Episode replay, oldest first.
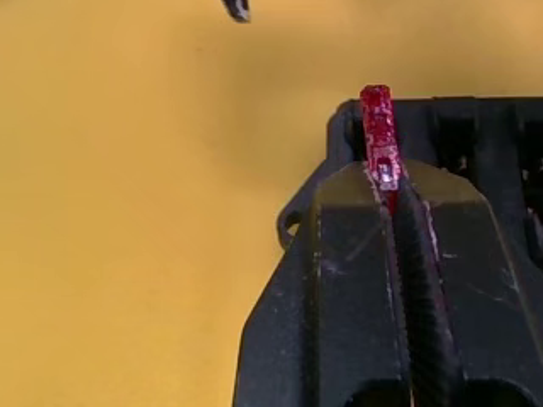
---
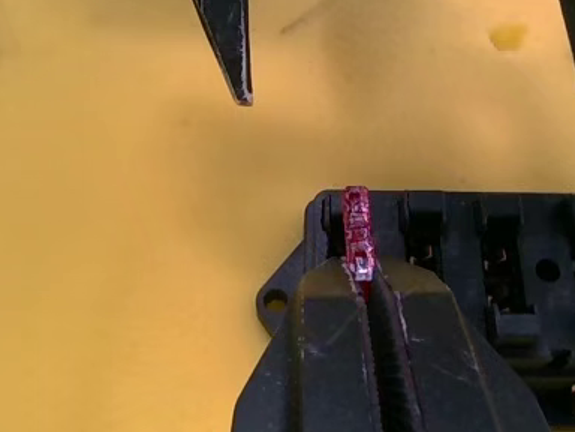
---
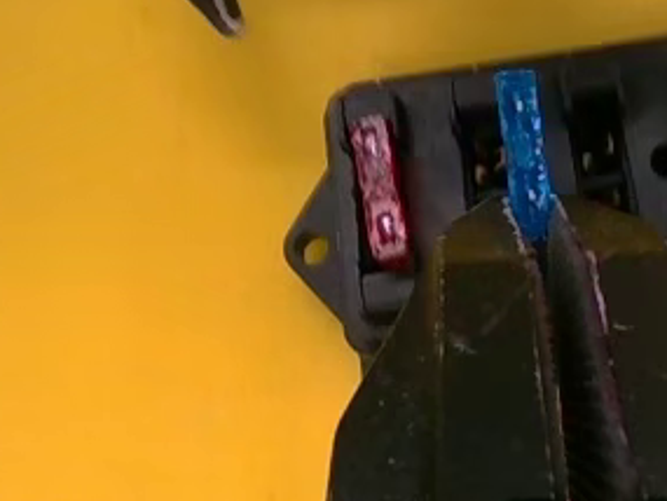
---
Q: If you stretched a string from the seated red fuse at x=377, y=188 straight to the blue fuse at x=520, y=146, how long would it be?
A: 0.8 inches
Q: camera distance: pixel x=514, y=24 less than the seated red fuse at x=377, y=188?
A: no
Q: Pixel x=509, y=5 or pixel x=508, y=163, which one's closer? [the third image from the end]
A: pixel x=508, y=163
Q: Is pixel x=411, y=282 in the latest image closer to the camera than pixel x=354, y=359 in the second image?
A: no
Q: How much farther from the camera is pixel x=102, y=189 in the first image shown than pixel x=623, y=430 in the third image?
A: 3.3 inches
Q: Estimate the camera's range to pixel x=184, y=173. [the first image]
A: 5.8 inches
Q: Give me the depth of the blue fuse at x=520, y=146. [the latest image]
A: 4.0 inches
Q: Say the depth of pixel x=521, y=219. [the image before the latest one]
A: 4.5 inches
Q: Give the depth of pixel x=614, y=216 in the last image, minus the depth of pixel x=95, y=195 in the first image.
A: -2.2 inches
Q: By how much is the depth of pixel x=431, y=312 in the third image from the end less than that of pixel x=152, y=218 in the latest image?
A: 3.4 inches
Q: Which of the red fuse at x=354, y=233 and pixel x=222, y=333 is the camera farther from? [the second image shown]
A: pixel x=222, y=333
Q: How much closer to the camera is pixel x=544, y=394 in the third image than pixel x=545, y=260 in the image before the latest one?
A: 1.9 inches
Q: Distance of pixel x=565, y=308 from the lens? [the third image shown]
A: 3.1 inches
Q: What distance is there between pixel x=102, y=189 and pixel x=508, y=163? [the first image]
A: 3.3 inches
